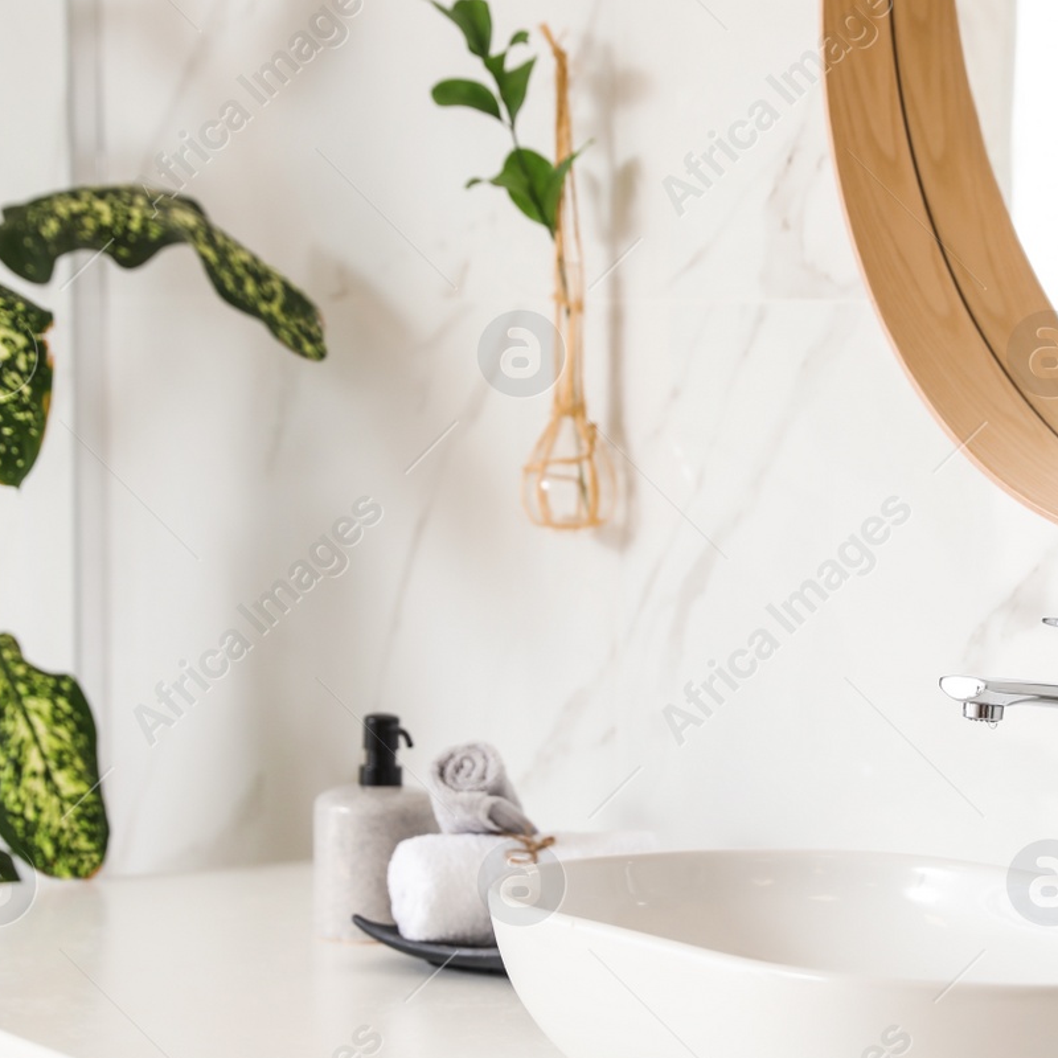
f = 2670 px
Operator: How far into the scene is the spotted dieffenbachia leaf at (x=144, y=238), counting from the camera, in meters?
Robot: The camera is 2.315 m from the spotted dieffenbachia leaf at (x=144, y=238).
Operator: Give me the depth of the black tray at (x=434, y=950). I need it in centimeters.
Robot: About 188.7 cm from the camera.
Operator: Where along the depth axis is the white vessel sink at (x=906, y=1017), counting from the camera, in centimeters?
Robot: 142.1 cm, roughly.
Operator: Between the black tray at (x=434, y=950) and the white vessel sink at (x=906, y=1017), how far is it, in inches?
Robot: About 22.1 in apart.
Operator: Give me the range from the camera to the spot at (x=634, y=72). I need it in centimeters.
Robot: It's about 213.0 cm away.
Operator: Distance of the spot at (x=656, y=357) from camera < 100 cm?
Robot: No.
